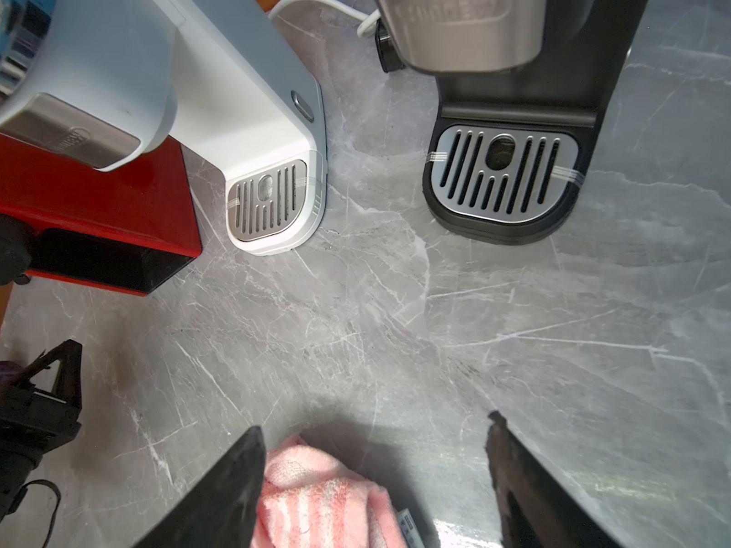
Between the surface at (x=569, y=22) and the surface at (x=196, y=214), the object deeper in the scene is the surface at (x=196, y=214).
The real-world distance between the surface at (x=431, y=314) and the surface at (x=569, y=22) is approximately 8 inches.
In camera coordinates, the surface at (x=281, y=524) has a depth of 9 inches.
The surface at (x=431, y=314) lies at roughly 10 inches from the camera.
Along the camera's viewing axis, the surface at (x=413, y=229) is 11 inches out.
